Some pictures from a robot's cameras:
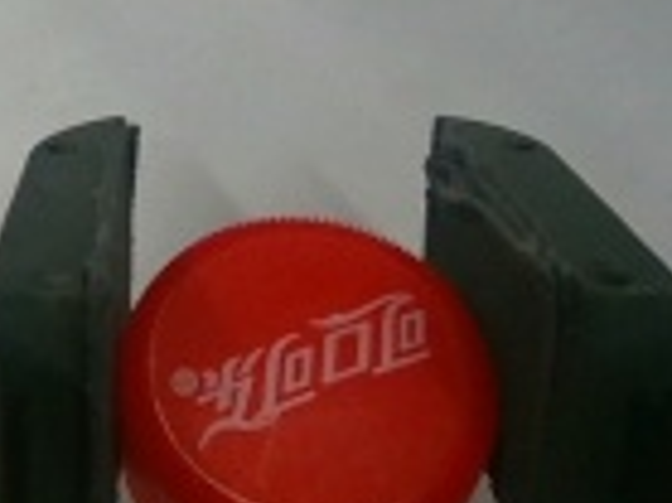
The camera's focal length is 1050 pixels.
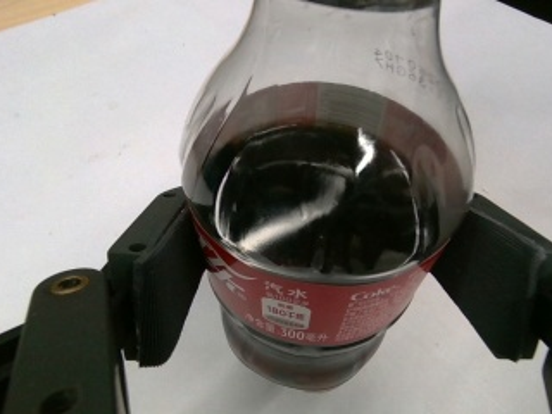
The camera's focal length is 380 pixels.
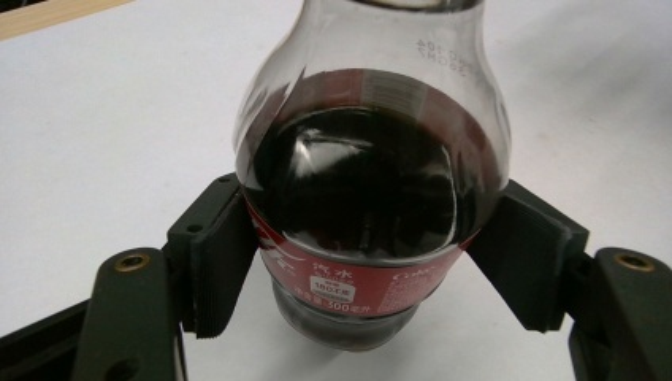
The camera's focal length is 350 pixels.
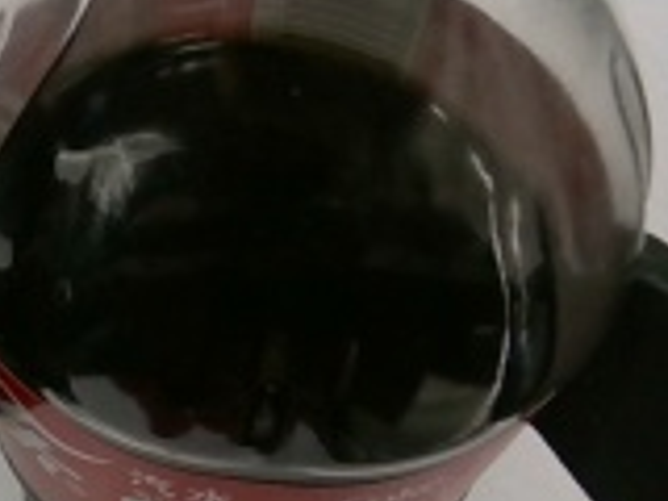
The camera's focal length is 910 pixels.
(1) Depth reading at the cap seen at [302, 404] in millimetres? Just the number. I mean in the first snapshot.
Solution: 81
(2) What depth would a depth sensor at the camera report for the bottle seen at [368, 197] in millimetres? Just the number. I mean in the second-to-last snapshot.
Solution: 68
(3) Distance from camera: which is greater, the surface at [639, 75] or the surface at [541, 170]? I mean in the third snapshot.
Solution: surface at [639, 75]
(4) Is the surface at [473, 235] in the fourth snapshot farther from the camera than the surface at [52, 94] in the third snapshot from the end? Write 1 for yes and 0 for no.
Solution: 0
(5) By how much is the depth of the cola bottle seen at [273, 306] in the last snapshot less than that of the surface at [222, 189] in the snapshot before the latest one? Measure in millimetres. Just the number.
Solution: 24
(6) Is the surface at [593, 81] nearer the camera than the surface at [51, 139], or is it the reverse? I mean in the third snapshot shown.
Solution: surface at [51, 139]
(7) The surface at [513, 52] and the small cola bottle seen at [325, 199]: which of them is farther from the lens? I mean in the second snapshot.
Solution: surface at [513, 52]
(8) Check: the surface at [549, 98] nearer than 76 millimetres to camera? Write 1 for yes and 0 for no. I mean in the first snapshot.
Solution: 0
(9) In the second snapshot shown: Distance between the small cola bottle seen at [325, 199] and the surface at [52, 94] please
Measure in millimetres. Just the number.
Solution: 297
